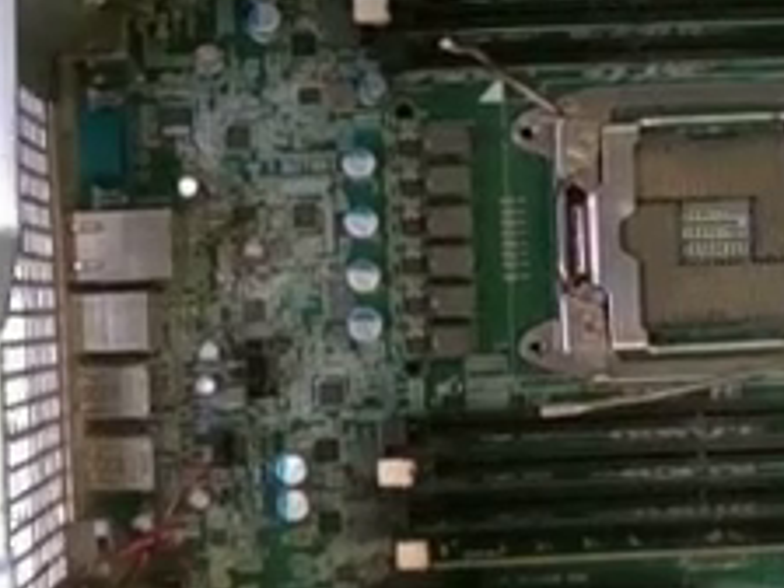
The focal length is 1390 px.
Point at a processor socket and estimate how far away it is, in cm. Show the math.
Location: (715, 208)
Opposite edges: (709, 88), (718, 368)
Span in pixels = sqrt((718 - 709)^2 + (368 - 88)^2) = 280 px
Real span ≈ 7.2 cm
Depth = focal length * real span / span in pixels = 1390 * 7.2 / 280 = 35.7 cm
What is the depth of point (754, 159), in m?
0.354
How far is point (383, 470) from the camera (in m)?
0.339
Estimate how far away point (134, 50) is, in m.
0.355
